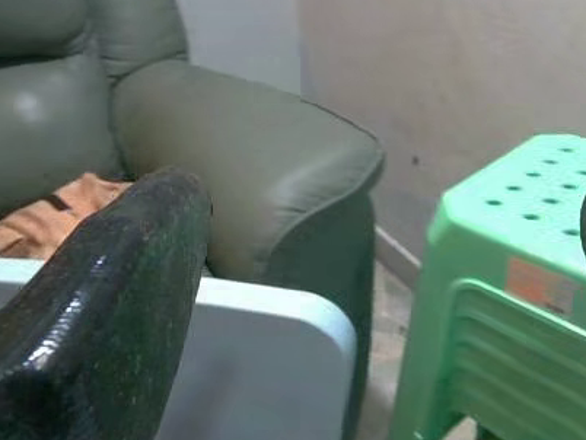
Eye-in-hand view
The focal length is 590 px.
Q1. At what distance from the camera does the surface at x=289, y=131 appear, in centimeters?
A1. roughly 79.2 centimeters

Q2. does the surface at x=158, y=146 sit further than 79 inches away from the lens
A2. no

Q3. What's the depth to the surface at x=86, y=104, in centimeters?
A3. roughly 101.1 centimeters

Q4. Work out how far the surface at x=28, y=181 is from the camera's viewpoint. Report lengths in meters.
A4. roughly 0.964 meters

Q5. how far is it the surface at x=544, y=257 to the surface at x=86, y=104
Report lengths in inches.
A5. roughly 31.4 inches

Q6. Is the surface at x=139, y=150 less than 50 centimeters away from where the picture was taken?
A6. no

